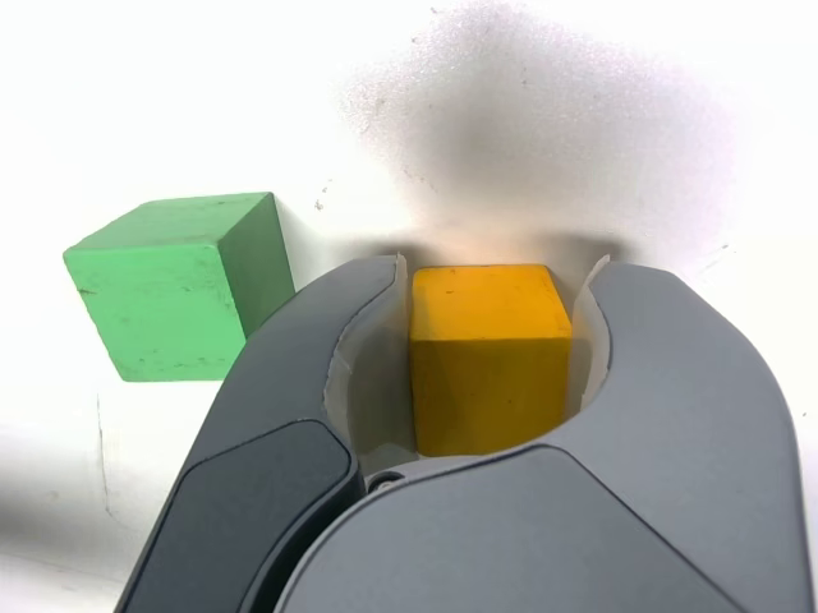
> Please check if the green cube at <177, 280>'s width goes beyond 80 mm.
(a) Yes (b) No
(b)
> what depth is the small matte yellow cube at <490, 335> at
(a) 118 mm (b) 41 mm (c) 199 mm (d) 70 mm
(a)
